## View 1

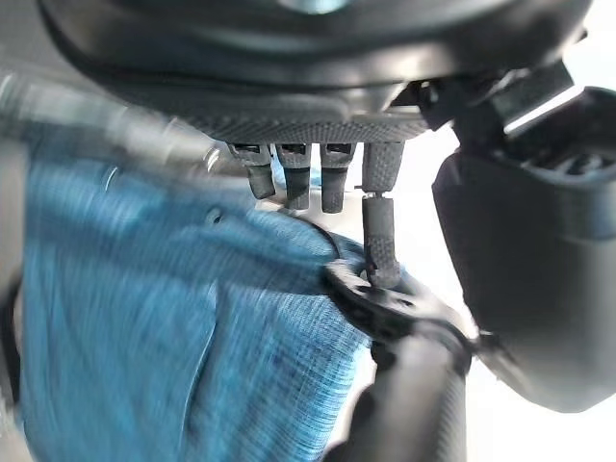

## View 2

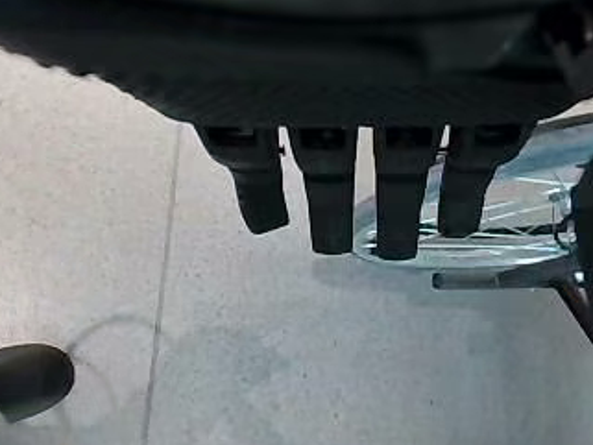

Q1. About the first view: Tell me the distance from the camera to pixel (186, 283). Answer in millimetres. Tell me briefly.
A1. 142 mm, roughly.

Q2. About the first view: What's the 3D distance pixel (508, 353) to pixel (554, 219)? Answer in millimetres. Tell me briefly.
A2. Best guess: 39 mm.

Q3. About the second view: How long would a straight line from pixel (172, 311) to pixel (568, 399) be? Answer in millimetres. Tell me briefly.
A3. Estimated: 544 mm.

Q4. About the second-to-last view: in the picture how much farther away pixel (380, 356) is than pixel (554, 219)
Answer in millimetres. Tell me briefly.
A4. Close to 26 mm.

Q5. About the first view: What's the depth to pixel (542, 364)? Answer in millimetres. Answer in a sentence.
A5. It's 63 mm away.

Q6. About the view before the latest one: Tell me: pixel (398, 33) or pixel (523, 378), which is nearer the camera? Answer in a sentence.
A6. Pixel (398, 33) is closer.

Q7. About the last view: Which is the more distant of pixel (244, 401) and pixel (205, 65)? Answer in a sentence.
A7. Pixel (244, 401) lies farther out.

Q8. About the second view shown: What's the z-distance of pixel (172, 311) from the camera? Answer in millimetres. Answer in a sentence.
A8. The camera is 636 mm from pixel (172, 311).

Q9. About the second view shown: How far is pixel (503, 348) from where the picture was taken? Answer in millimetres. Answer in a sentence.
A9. I'd say 716 mm.

